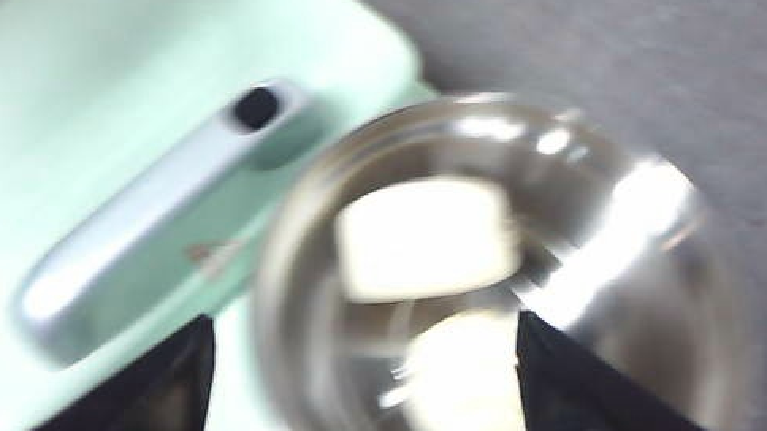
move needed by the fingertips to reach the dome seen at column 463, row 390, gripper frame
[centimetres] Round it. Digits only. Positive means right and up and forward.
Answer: [3, -8, 8]
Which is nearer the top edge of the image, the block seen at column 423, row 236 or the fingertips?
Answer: the block seen at column 423, row 236
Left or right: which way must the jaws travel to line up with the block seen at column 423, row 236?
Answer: right
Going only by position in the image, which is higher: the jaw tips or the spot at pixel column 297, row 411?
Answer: the jaw tips
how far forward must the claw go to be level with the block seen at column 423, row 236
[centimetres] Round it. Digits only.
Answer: 12
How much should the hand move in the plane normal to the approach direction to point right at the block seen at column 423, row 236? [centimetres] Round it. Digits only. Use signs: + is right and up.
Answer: [2, -4]
